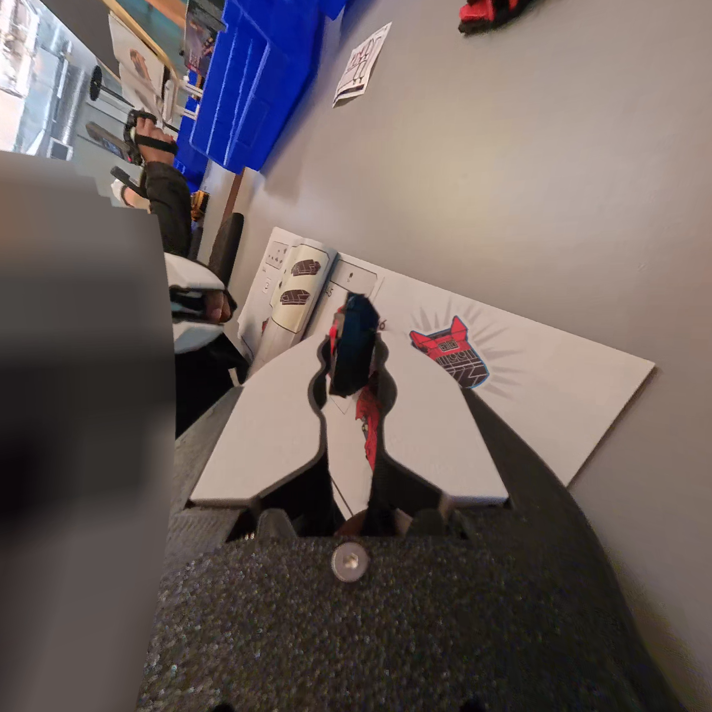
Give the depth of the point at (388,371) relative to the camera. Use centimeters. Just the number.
10.1
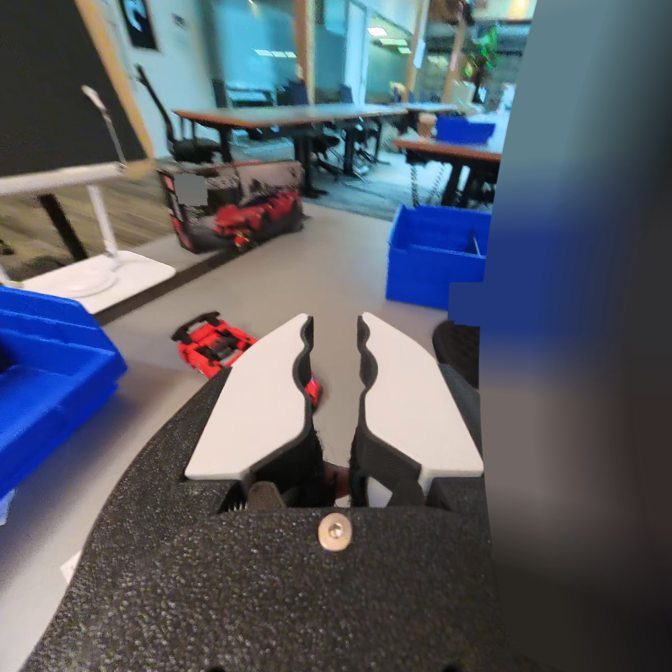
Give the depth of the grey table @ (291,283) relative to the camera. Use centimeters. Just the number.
49.9
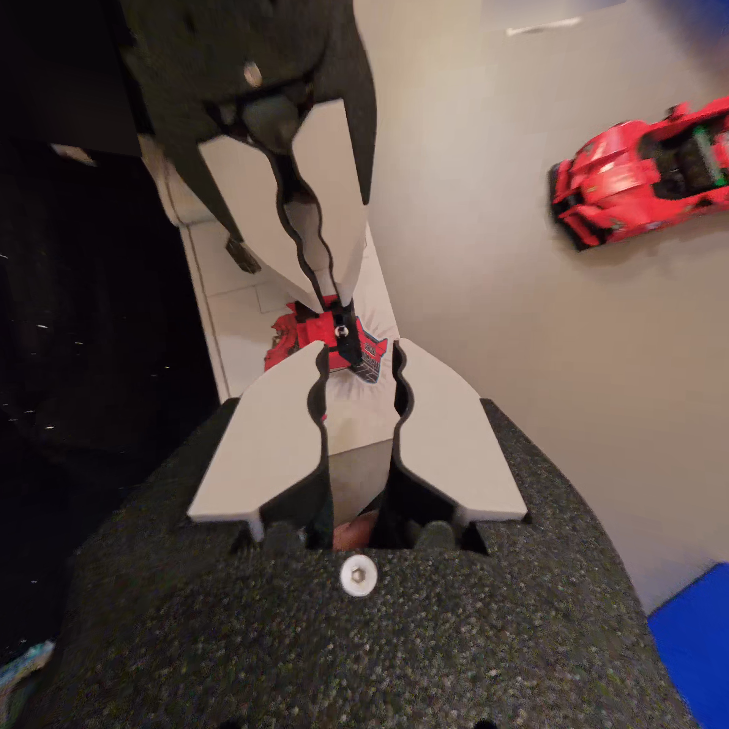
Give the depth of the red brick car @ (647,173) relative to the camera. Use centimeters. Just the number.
19.2
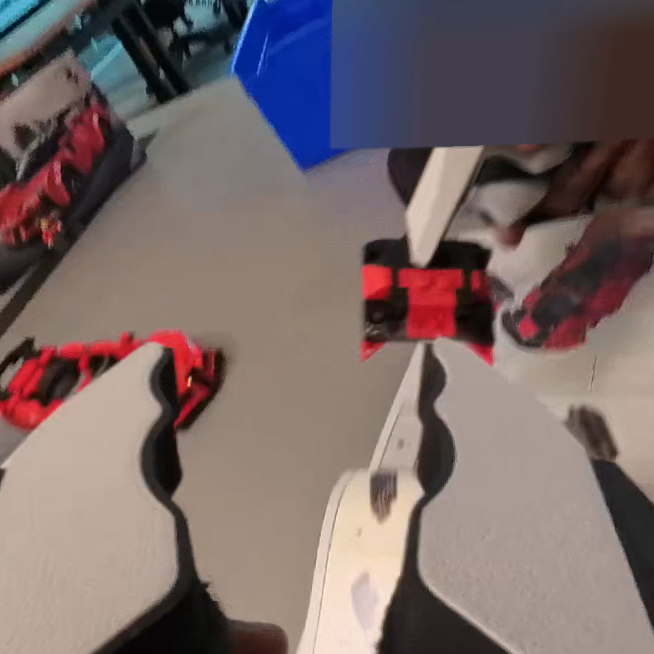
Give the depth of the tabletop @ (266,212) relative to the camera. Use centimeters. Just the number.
51.6
